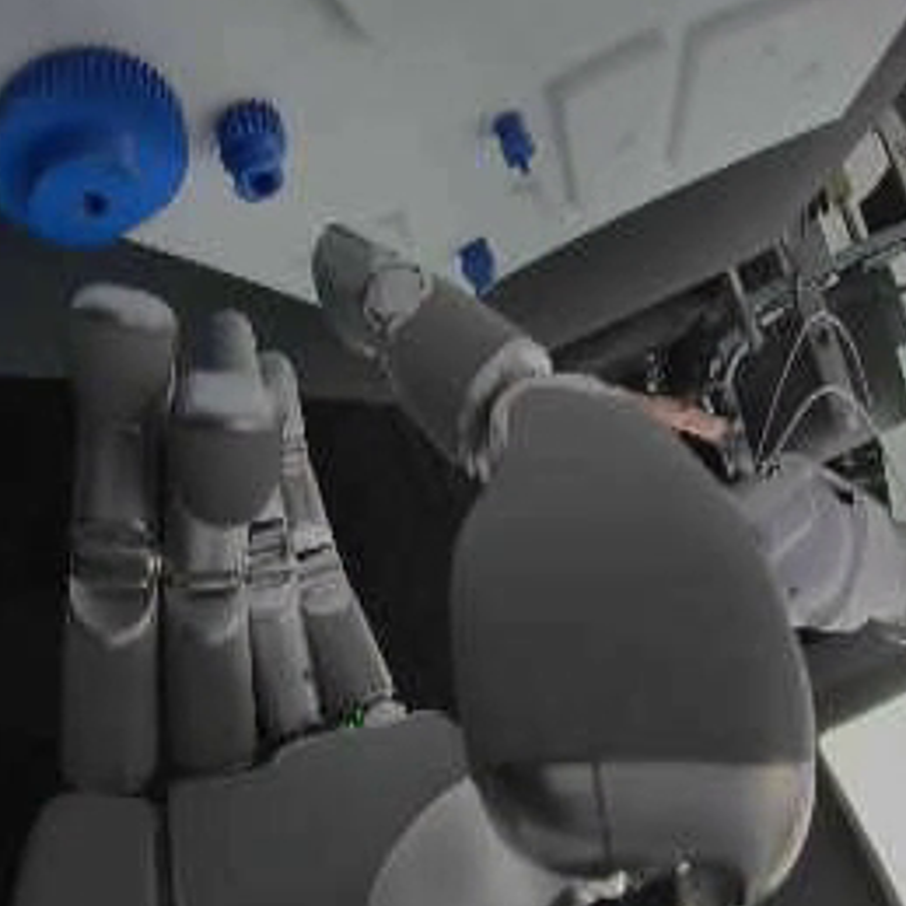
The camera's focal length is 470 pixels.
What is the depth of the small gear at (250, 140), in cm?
12.4
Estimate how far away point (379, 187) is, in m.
0.198
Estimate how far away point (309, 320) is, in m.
0.313
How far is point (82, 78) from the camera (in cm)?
8.6
